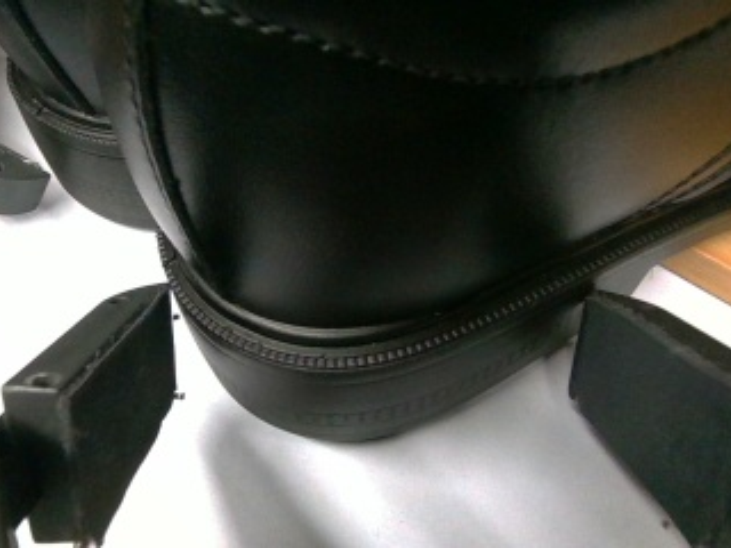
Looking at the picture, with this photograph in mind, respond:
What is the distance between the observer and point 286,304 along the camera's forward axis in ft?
0.226

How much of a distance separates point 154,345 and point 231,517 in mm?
45

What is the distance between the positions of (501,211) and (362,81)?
33 mm

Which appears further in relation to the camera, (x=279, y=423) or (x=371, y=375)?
(x=279, y=423)

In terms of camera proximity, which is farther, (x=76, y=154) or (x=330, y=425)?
(x=76, y=154)

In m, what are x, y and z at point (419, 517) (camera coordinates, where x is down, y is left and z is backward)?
(0.049, -0.011, -0.101)

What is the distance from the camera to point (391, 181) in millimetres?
61

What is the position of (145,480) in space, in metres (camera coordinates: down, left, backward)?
(0.045, 0.048, -0.104)

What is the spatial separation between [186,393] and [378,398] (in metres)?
0.059

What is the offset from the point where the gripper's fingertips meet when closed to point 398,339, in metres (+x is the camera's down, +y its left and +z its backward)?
(0.003, -0.006, 0.040)

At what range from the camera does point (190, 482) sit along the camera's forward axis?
10.3 cm

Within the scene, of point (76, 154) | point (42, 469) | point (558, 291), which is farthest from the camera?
point (76, 154)

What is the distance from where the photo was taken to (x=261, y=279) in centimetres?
6.6

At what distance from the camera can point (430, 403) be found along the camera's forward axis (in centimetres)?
8.3

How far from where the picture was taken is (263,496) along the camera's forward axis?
10.2 centimetres

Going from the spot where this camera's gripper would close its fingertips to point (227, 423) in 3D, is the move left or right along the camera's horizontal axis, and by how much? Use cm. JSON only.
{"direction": "left", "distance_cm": 3.1}

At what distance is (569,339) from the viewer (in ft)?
0.331

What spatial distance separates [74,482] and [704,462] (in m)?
0.080

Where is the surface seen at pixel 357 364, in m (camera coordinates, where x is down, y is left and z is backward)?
(0.013, 0.001, -0.071)

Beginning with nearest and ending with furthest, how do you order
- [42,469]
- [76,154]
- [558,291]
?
[42,469]
[558,291]
[76,154]

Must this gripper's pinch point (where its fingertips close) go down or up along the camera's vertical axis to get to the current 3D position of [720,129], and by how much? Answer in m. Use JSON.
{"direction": "up", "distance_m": 0.027}

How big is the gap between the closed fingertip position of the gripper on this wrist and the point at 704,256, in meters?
0.083

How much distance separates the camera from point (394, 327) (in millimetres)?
72

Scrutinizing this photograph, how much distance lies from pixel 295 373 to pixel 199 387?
2.12 inches

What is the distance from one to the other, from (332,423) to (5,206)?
11.4 cm

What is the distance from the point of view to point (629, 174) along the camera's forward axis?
0.234 ft

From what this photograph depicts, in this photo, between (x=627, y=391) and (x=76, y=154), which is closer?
(x=627, y=391)
